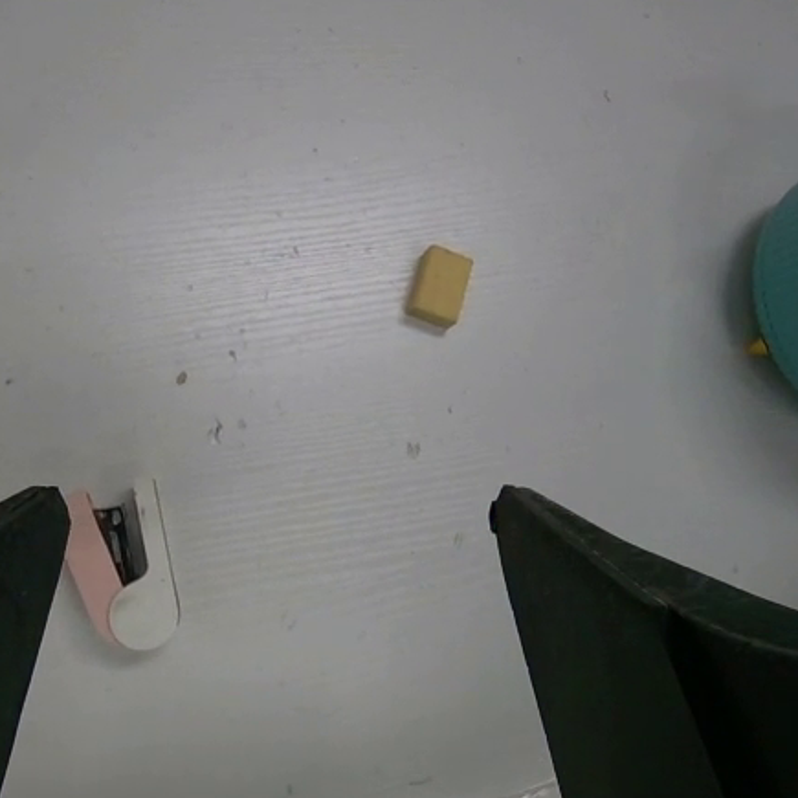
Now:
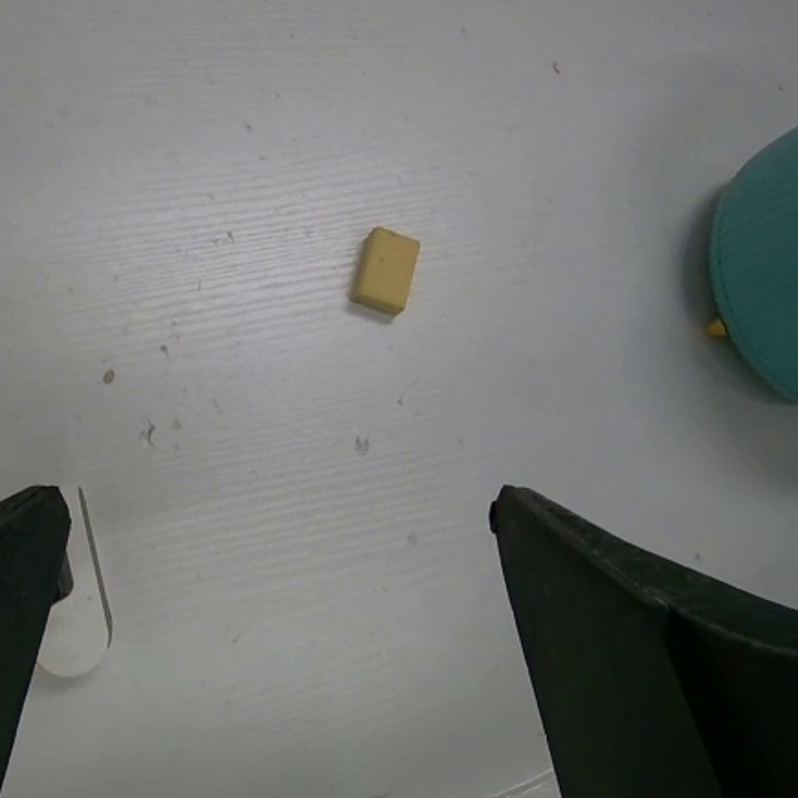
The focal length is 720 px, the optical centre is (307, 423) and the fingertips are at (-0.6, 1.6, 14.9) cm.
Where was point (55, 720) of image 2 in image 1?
[128, 691]
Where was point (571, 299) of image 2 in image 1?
[616, 317]
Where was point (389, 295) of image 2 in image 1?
[442, 309]
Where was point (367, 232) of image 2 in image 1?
[424, 249]
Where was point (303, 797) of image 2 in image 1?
[349, 777]
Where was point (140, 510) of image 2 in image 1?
[206, 502]
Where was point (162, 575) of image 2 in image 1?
[225, 562]
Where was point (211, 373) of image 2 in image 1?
[275, 377]
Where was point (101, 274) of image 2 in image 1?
[177, 283]
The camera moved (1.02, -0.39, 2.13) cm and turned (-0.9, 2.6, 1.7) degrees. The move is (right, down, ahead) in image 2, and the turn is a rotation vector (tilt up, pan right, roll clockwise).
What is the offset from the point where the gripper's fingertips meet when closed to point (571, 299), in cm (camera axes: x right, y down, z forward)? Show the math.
In image 1: (616, 317)
Lens distortion: small
With the camera's turn undone = (616, 317) rotated by (0.9, -2.6, -1.7) degrees = (575, 299)
Disparity in x = 575 − 571 = 4 px, too small to triangulate
Estimated depth ≈ 34.4 cm
Right of the camera = (x − centre x) × depth ÷ focal length = (571 − 307) × 34.4 ÷ 720 = 12.6 cm
Down from the camera = (y − centre y) × depth ÷ focal length = (299 − 423) × 34.4 ÷ 720 = -5.9 cm
Offset = (right, down, depth) − fingertips = (12.6, -5.9, 34.4) − (-0.6, 1.6, 14.9) = (13.2, -7.5, 19.5) cm
Would closing now pinch that exact spot? no
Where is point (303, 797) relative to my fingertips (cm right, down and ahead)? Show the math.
In image 1: (349, 777)
Lens distortion: small
With the camera's turn undone = (349, 777) rotated by (0.9, -2.6, -1.7) degrees = (326, 761)
Disparity in y = 761 − 797 = -36 px
Pixels from centre = 761 − 423 = 338 px
Depth = (focal length × move down − pixels from centre × move ahead) ÷ disparity = (720 × (-0.39) − 338 × 2.13) ÷ (-36) = (-280.8 − 719.94) ÷ (-36) = -1000.74 ÷ (-36) = 27.8 cm
Right of the camera ≈ -0.2 cm
Down from the camera ≈ 14.6 cm
Offset = (right, down, depth) − fingertips = (-0.2, 14.6, 27.8) − (-0.6, 1.6, 14.9) = (0.4, 13.0, 12.9) cm
Would closing now pinch that exact spot? no
